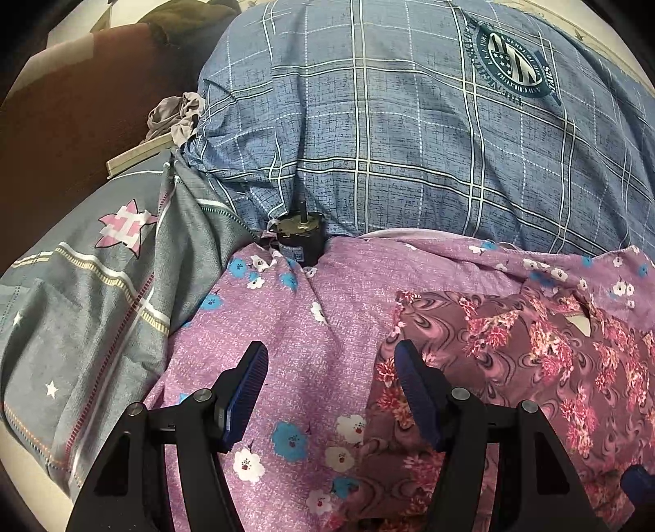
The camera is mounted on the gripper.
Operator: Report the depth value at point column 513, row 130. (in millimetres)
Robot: 218 millimetres
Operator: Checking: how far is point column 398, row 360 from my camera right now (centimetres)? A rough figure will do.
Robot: 10 centimetres
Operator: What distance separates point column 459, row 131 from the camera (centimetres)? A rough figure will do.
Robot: 24 centimetres
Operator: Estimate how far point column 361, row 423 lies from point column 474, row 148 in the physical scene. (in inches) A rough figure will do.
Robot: 12 inches
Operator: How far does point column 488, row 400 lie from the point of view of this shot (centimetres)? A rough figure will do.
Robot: 14 centimetres
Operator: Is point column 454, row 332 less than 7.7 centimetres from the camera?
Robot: no
